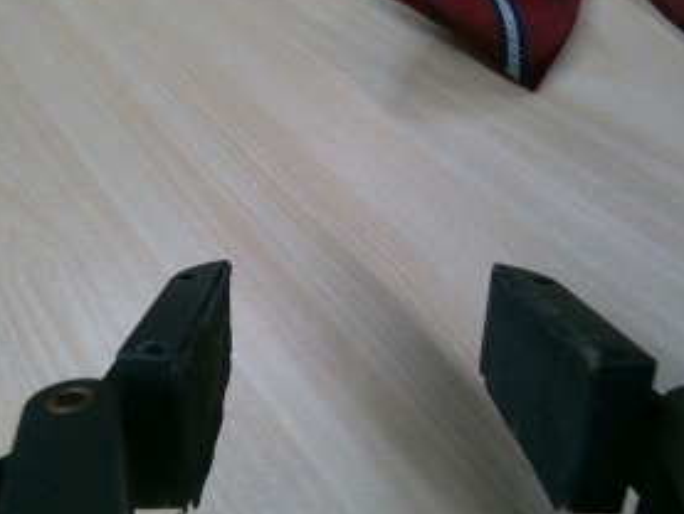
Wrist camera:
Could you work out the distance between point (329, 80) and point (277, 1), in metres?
The distance is about 0.042 metres.

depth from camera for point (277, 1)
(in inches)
The depth is 7.5 inches.

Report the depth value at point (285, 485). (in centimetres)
Close to 13.7 centimetres.

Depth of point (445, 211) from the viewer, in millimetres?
Maybe 151 millimetres.

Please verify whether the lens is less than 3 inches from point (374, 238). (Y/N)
N.

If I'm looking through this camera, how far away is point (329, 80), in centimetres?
Roughly 17.4 centimetres from the viewpoint.

